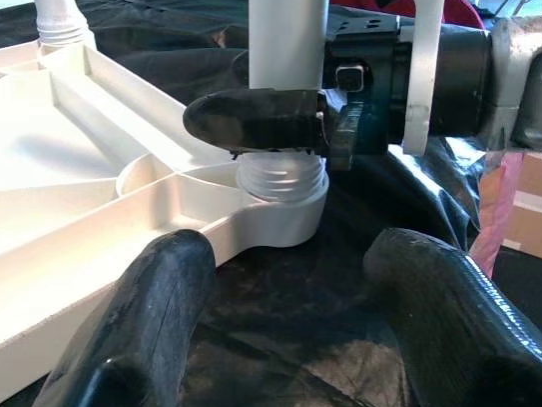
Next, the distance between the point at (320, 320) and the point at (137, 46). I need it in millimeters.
distance from the point at (320, 320) to the point at (137, 46) is roughly 363 mm

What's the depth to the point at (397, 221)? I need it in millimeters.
From the viewpoint of this photo, the point at (397, 221) is 231 mm away.

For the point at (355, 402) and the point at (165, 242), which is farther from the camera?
For the point at (355, 402) versus the point at (165, 242), the deeper object is the point at (355, 402).

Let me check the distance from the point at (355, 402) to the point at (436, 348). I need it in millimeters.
A string stretched from the point at (355, 402) to the point at (436, 348) would measure 101 mm.

